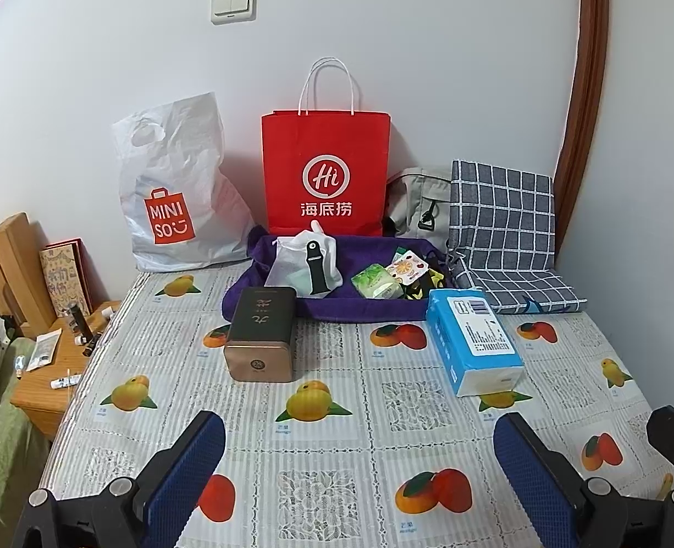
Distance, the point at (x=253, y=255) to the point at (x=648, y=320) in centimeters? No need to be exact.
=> 81 cm
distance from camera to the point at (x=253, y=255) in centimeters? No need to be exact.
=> 60 cm
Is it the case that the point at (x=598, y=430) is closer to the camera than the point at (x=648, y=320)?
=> yes
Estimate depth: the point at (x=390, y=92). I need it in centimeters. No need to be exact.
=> 63 cm
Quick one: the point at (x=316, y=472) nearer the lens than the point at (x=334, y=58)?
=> yes
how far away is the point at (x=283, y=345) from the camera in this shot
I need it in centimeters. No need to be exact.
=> 38 cm
